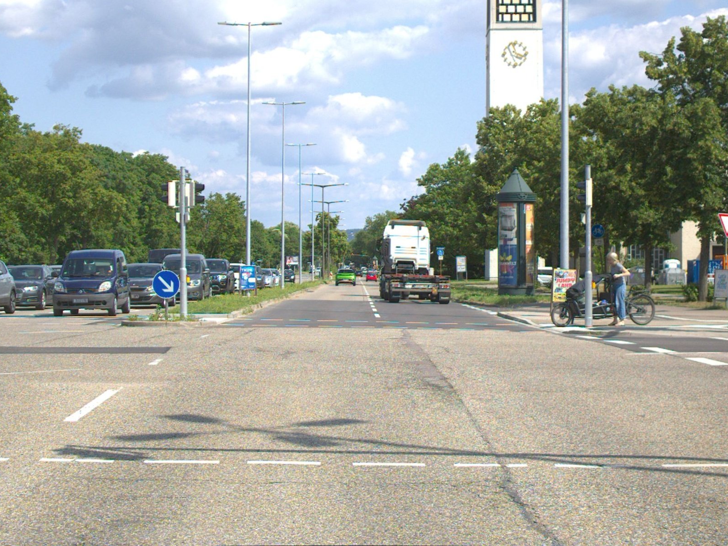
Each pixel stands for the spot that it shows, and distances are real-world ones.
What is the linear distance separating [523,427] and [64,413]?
3.93 metres

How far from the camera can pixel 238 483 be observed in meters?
9.81

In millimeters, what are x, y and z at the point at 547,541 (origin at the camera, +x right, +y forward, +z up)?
(945, 8068, -1376)

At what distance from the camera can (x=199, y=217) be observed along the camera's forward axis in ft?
117

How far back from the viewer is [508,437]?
1227 cm

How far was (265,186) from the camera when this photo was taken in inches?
2276

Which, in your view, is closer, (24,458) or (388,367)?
(24,458)

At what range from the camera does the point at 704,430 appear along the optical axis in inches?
501

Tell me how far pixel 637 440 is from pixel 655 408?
205cm

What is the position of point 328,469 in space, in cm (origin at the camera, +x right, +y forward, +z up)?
(-24, 1048, -131)

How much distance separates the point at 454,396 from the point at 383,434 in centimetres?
296

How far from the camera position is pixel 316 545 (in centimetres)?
797

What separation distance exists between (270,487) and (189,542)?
1697mm

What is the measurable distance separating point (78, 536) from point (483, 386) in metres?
8.66

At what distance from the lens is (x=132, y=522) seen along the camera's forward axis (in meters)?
8.46

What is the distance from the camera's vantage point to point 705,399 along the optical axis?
1504cm

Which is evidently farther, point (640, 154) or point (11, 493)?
point (640, 154)

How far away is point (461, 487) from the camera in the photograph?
9801 mm

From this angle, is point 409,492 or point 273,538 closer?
point 273,538

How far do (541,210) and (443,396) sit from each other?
49.6 meters

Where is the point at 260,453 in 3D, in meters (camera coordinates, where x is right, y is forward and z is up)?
(-0.74, 11.16, -1.29)

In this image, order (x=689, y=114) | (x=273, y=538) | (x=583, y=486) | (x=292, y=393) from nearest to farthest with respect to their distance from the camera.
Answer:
(x=273, y=538) < (x=583, y=486) < (x=292, y=393) < (x=689, y=114)

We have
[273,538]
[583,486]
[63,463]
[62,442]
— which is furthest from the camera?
[62,442]
